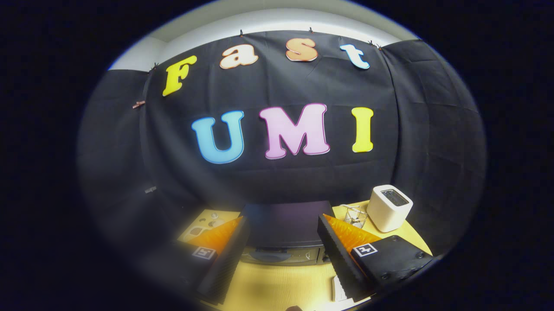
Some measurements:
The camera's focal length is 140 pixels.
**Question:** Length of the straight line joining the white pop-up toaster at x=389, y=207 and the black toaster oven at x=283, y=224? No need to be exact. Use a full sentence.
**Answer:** As the crow flies, the white pop-up toaster at x=389, y=207 to the black toaster oven at x=283, y=224 is 391 mm.

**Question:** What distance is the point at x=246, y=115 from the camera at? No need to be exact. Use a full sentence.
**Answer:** Along the camera's viewing axis, the point at x=246, y=115 is 676 mm out.

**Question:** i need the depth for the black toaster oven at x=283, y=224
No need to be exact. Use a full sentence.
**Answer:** Looking through the camera, the black toaster oven at x=283, y=224 is about 378 mm away.

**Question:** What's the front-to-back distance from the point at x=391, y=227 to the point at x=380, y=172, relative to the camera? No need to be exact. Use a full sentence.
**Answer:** The range offset of the point at x=380, y=172 beyond the point at x=391, y=227 is 406 mm.

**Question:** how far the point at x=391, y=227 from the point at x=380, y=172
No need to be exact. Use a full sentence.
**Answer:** The segment joining the point at x=391, y=227 and the point at x=380, y=172 has a length of 512 mm.

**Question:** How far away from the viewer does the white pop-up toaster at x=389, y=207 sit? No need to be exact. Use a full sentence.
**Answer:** The estimated depth of the white pop-up toaster at x=389, y=207 from the camera is 379 mm.

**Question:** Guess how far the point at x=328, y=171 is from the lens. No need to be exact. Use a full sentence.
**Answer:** Measured from the camera, the point at x=328, y=171 is 767 mm away.

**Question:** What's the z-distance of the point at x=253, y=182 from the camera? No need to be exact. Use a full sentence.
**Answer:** As far as I can tell, the point at x=253, y=182 is 781 mm from the camera.

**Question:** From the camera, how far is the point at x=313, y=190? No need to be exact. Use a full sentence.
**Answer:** The range from the camera to the point at x=313, y=190 is 794 mm.

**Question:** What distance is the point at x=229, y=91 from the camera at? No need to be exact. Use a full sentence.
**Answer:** The camera is separated from the point at x=229, y=91 by 632 mm.

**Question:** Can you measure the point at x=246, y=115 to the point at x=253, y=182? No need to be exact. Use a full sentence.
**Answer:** The direct distance between the point at x=246, y=115 and the point at x=253, y=182 works out to 426 mm.

